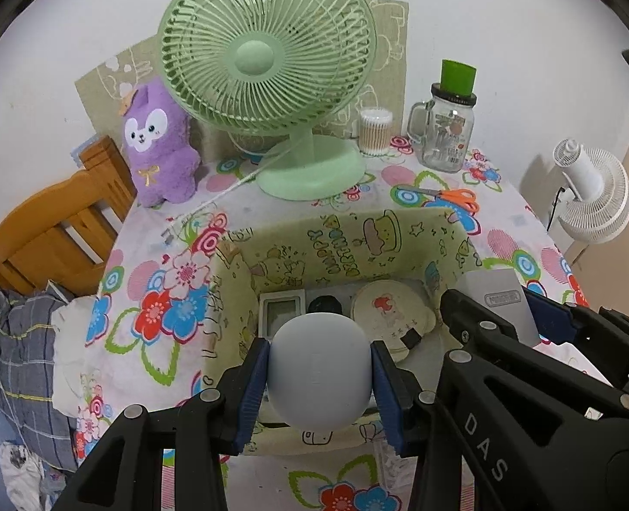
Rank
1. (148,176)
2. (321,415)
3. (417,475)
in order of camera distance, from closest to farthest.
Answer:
1. (417,475)
2. (321,415)
3. (148,176)

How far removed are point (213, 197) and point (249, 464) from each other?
369mm

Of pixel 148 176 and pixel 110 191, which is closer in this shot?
pixel 148 176

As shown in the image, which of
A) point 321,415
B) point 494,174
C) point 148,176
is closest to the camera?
point 321,415

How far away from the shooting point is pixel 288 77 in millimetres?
199

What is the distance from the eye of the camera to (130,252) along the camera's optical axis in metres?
0.34

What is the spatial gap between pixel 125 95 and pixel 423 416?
0.56m

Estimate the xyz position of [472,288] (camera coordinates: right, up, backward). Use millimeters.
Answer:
(75, -14, -110)

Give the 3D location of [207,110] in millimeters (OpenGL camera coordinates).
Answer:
(-114, 157, -238)

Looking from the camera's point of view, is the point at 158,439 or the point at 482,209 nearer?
the point at 158,439

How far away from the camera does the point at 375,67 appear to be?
1.217ft

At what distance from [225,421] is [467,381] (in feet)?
0.23

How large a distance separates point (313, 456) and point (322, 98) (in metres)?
0.33

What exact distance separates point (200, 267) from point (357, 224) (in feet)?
0.68

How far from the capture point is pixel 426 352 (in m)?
0.21

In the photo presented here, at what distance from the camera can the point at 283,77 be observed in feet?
0.65

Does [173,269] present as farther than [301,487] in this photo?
Yes

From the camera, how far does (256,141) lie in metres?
0.46

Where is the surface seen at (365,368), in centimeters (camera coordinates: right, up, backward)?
(2.2, -4.7, -10.3)

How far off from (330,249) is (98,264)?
743mm

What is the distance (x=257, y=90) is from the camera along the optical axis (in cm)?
20.8

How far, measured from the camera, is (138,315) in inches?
10.77

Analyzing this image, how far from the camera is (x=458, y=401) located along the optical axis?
0.06 metres
